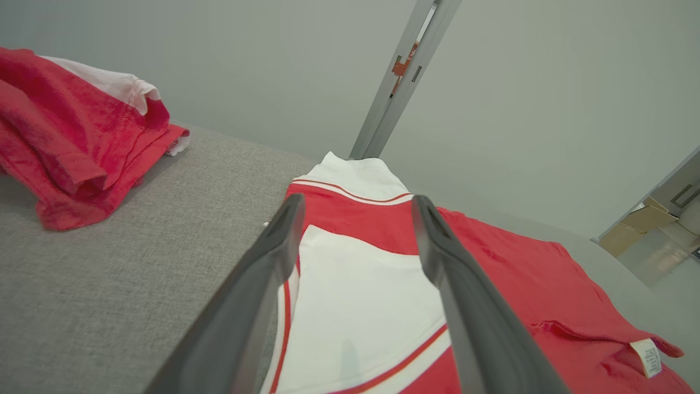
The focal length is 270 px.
> Depth to the surface at (487,117), please. Report lengths in m. Reply in plain English.
0.652m.
> How far into the scene is the surface at (611,218), counting from the camera in m? Reply in plain English.
That's 0.925m.
> How far would I have to move to get from the surface at (389,285) to the surface at (611,218) in a straight line in m? Reply in plain English.
That's roughly 1.166m.
> Could you tell me how far apart the surface at (305,152) and the surface at (487,117) really are in m? Reply in plain English.
That's roughly 0.456m.
> Checking: how far is the surface at (60,237) from my camera right now in m? Reply in plain English.
Maybe 0.150m.
